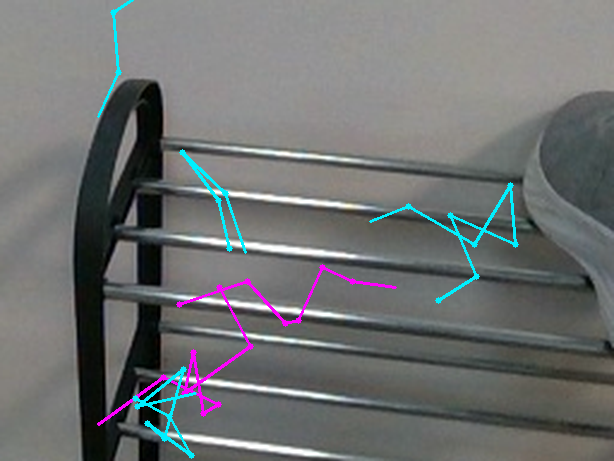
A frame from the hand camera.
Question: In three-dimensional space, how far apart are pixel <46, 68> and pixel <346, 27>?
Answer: 18.6 cm

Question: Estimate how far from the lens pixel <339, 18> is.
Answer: 55.6 cm

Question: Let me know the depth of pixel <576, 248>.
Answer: 48.9 cm

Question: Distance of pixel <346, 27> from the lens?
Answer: 55.8 cm

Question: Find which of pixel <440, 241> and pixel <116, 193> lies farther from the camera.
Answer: Pixel <440, 241>

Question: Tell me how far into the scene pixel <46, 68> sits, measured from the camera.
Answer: 58.3 cm

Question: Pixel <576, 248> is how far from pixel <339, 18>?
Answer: 18.5 cm

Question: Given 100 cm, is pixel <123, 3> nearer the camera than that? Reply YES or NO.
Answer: YES

